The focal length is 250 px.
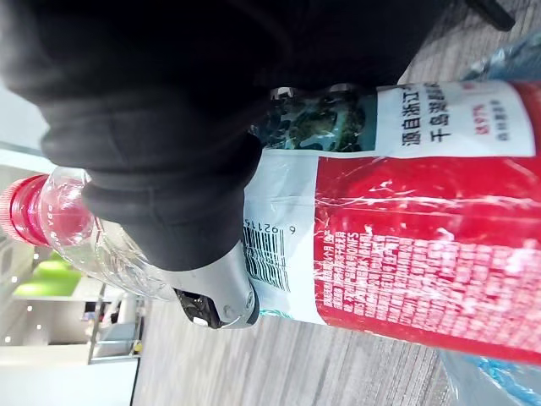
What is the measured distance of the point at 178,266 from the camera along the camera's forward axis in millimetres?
62

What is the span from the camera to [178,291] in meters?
0.07

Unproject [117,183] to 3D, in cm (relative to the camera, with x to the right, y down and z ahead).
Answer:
(-2.8, -0.6, 4.8)

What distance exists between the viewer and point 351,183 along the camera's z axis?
0.06 m

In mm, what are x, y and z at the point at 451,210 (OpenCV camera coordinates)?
(39, -1, 53)

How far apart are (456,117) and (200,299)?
3.32 inches

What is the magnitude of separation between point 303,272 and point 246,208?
2.4cm

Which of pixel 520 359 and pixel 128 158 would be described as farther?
pixel 520 359

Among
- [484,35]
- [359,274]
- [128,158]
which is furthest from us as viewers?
[484,35]

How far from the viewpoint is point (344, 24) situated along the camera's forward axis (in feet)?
0.25

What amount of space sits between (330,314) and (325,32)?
82 mm

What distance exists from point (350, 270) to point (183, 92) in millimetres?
55

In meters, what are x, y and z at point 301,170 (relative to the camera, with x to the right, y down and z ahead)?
(0.010, -0.011, 0.066)

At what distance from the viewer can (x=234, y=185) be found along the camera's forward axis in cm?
5.1

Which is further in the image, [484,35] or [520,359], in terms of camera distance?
[484,35]

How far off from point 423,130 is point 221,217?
0.06 metres

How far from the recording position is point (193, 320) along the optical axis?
0.290 ft

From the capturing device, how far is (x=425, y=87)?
0.07 metres

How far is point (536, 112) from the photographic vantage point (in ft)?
0.20

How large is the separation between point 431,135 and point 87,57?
0.238ft

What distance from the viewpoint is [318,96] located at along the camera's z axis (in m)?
0.08

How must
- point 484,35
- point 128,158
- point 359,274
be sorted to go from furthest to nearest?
point 484,35 > point 359,274 > point 128,158
